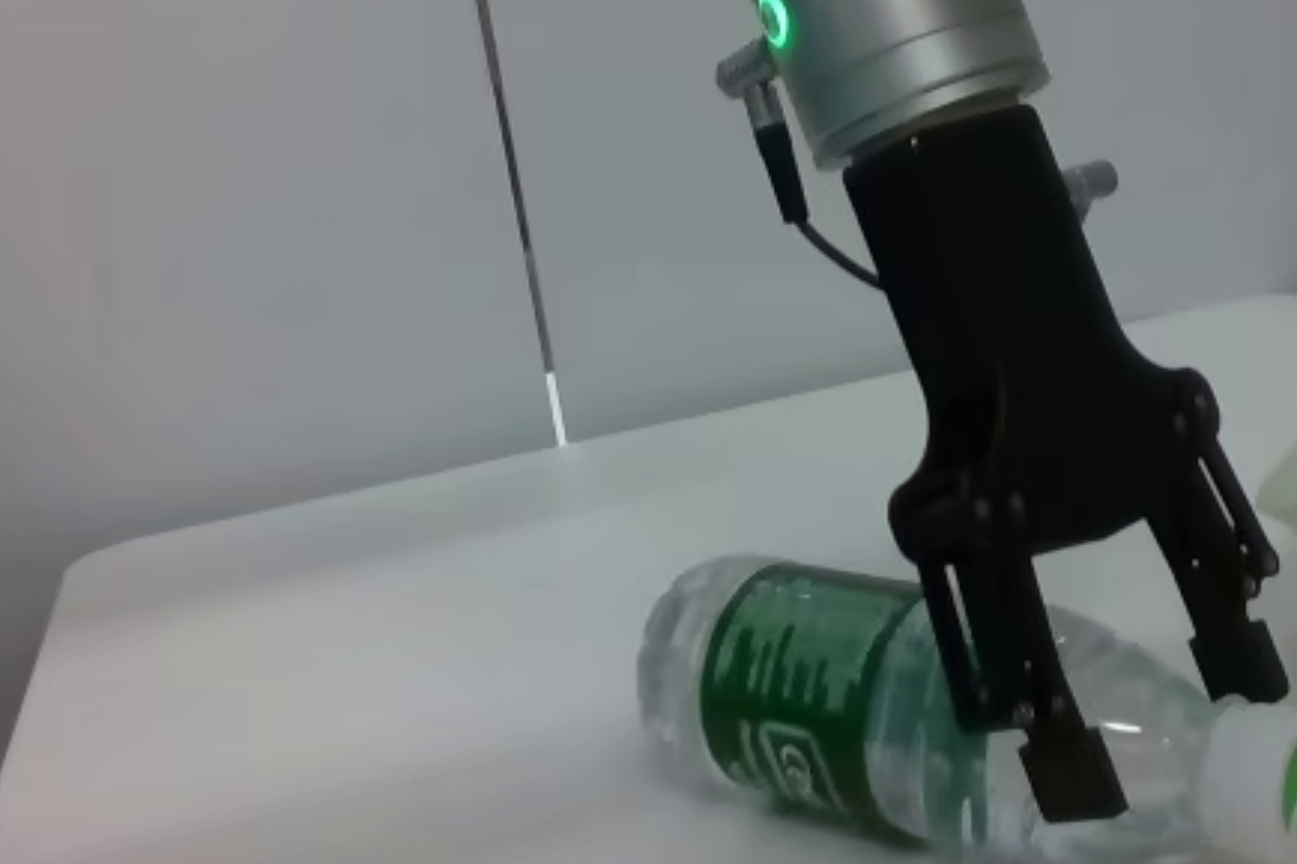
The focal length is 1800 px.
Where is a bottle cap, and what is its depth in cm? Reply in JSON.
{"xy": [1262, 766], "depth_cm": 38.3}
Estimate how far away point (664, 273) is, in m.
0.861
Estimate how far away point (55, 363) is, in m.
0.796
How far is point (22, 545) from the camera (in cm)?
80.7
